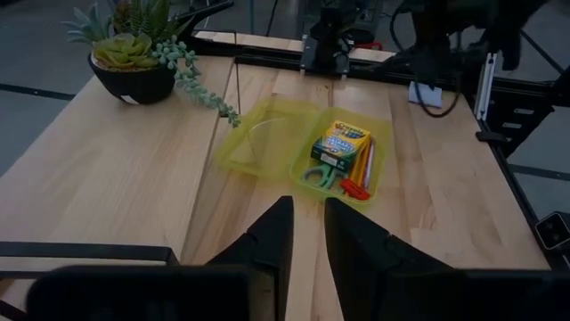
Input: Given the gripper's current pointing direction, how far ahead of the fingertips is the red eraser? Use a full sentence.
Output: Ignoring sideways offset, the red eraser is ahead of the fingertips along the approach axis by 33.1 centimetres.
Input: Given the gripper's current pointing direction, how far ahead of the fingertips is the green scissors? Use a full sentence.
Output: Ignoring sideways offset, the green scissors are ahead of the fingertips along the approach axis by 37.4 centimetres.
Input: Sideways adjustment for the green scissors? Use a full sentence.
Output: The horizontal offset in the image from the tool tip to the green scissors is 5.6 centimetres to the right.
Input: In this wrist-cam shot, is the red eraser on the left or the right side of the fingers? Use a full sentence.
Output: Relative to the end effector, the red eraser falls on the right.
